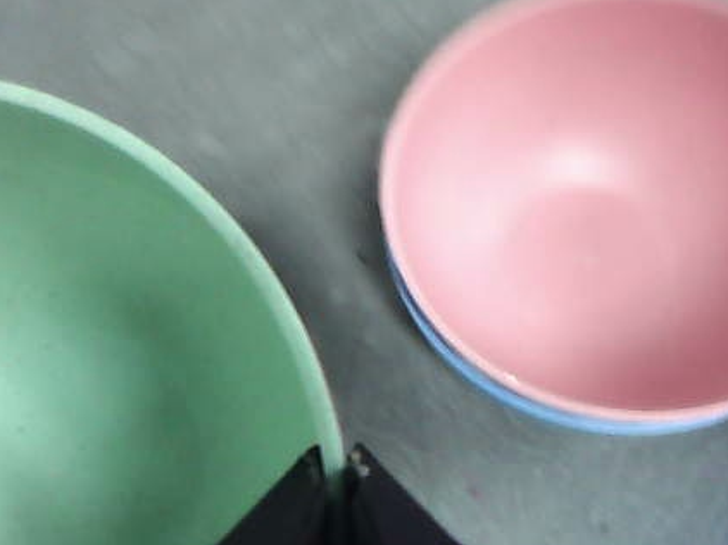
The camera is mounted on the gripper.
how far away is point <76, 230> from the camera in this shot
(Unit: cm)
16.0 centimetres.
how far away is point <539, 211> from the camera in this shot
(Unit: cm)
33.8 centimetres.
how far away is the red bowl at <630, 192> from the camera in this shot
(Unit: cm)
33.3 centimetres.
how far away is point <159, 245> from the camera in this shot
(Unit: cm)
15.7 centimetres.
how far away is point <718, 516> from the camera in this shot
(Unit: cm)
29.3 centimetres.
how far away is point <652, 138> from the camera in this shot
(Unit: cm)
32.1 centimetres.
